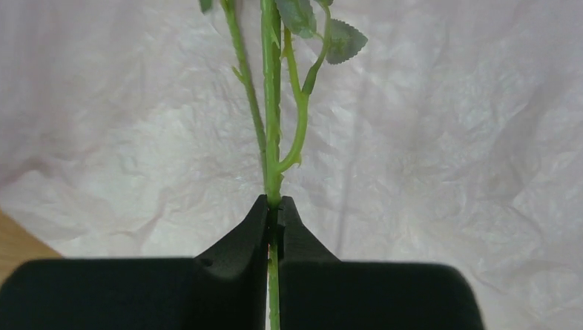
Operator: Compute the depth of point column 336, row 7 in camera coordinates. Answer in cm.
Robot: 21.9 cm
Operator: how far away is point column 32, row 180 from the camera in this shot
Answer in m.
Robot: 0.254 m
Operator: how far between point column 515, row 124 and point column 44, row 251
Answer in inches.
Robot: 15.3 in
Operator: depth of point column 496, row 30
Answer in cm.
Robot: 20.0 cm
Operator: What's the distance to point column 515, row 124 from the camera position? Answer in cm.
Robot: 20.2 cm
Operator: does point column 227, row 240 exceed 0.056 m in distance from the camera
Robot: Yes
